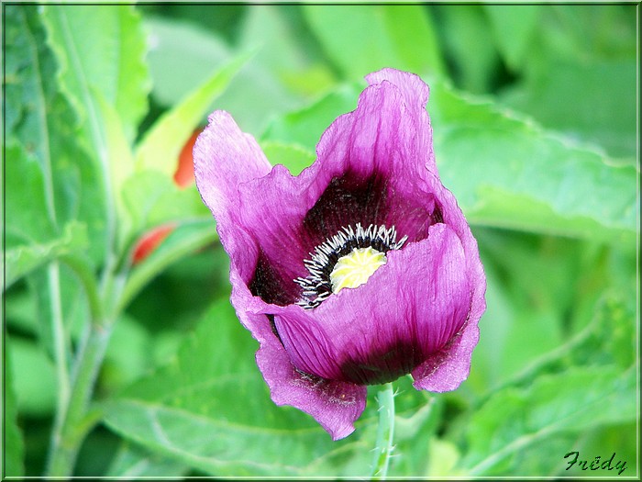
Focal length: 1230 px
How far back from the lens is the flower center seen at column 346, row 261?
a. 18 cm
b. 29 cm
b
pixel column 332, row 218 further than 13 cm from cam
a. Yes
b. No
a
Okay, how far behind the flower petal seen at column 350, row 177 does the serrated leaf seen at column 503, row 167 sit?
a. 18 cm
b. 8 cm
c. 12 cm
d. 6 cm
b
I want the one farther from the camera, pixel column 55, row 351 or the purple flower seen at column 348, row 256.
a. pixel column 55, row 351
b. the purple flower seen at column 348, row 256
a
please estimate depth for the yellow stigma disc seen at column 356, row 268
a. 18 cm
b. 29 cm
b
